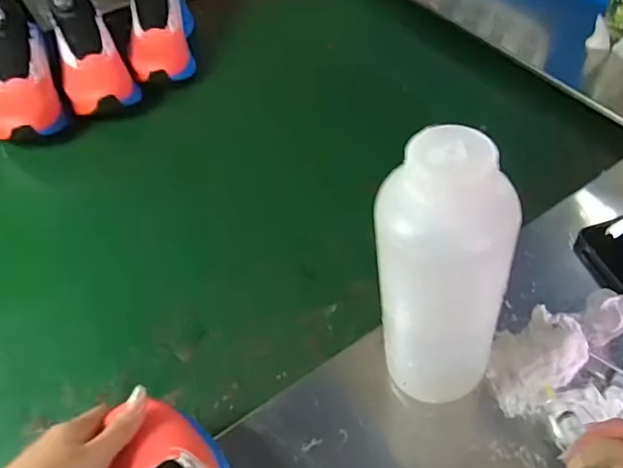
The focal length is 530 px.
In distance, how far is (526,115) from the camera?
0.825 m

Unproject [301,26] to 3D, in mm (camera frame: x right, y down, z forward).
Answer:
(-9, -390, 1072)

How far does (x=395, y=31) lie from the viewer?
990 millimetres

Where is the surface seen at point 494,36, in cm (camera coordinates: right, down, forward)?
(39.4, -41.9, 112.3)

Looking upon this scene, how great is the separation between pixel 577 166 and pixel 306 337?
0.492 metres

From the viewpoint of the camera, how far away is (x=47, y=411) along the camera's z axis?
1.786 ft

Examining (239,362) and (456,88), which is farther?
(456,88)

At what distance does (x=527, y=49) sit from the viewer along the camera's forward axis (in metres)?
1.054

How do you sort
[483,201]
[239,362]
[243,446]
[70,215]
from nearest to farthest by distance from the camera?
[483,201] → [243,446] → [239,362] → [70,215]

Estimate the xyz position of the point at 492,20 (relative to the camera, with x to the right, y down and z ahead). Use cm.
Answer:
(38.4, -44.6, 111.0)

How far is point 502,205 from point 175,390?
1.216ft

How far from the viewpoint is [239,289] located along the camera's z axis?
61.9cm

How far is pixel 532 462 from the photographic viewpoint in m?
0.405

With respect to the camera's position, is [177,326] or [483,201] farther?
[177,326]

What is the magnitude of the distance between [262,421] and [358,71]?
758 mm

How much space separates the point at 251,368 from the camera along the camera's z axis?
53.7cm

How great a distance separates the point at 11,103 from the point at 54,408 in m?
0.449

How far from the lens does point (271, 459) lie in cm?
44.5

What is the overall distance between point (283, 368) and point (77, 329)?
0.807 ft

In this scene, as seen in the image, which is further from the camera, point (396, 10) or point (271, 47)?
point (396, 10)

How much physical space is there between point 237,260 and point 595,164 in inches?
20.05

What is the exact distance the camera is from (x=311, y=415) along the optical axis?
1.533ft

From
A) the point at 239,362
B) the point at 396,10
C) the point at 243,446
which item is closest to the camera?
the point at 243,446
